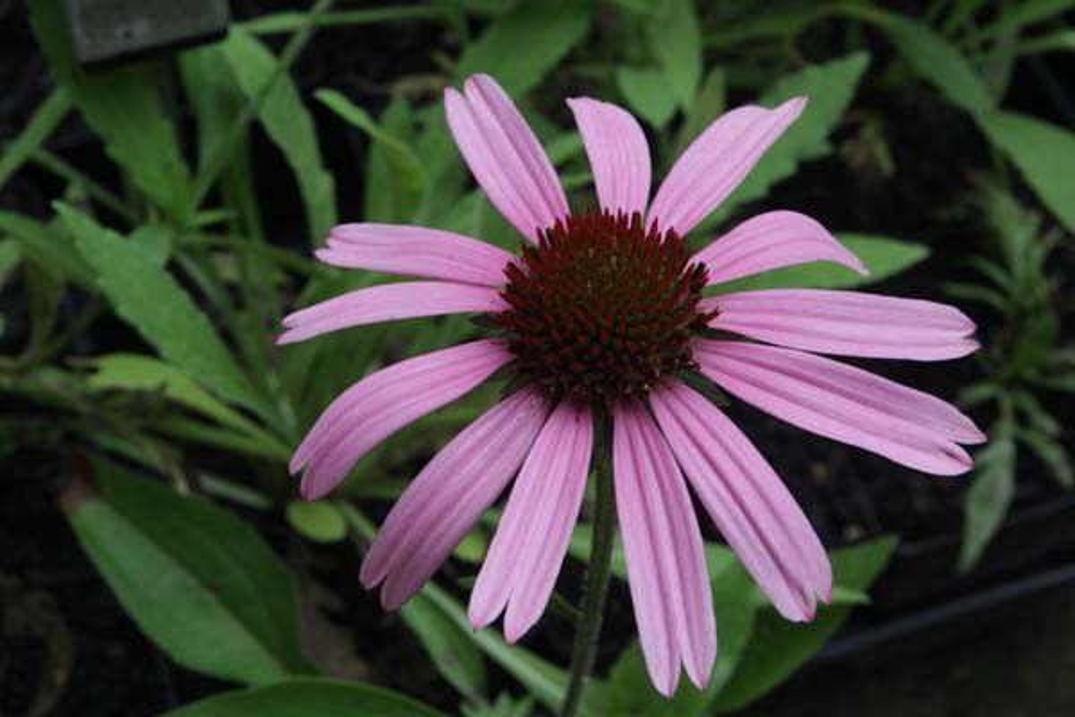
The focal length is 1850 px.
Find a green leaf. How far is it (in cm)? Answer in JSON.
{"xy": [190, 578], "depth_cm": 35.3}
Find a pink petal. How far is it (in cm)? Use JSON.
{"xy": [660, 552], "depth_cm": 24.7}
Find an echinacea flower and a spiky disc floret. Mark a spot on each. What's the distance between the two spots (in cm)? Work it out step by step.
Echinacea flower: at (629, 371), depth: about 26.9 cm
Spiky disc floret: at (602, 307), depth: about 27.6 cm
Offset in the image plane: about 1.0 cm
Depth offset = 27.6 - 26.9 = 0.7 cm
Straight-line distance = sqrt(offset in the image plane^2 + depth offset^2) = sqrt(1.0^2 + 0.7^2) = 1.2 cm
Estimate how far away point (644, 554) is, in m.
0.247
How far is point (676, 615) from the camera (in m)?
0.242
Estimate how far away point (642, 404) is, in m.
0.268
